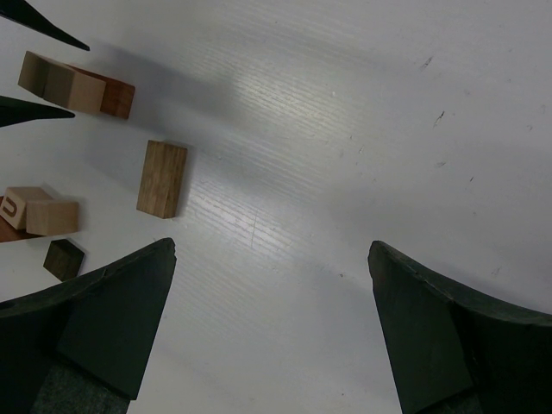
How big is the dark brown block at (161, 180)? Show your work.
Actual size ≈ 5.9 cm
Edges: (155, 215), (168, 143)
Apparent size = √((168 − 155)² + (215 − 143)²) = 73 px
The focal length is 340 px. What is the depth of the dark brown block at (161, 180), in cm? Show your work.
Distance = focal length × actual size ÷ apparent size = 340 × 5.9 ÷ 73 = 27.5 cm
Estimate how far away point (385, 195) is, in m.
0.228
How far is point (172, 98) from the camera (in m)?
0.281
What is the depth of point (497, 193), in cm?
20.5
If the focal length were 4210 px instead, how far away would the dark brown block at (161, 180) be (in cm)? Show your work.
Distance = focal length × actual size ÷ apparent size = 4210 × 5.9 ÷ 73 = 340.3 cm
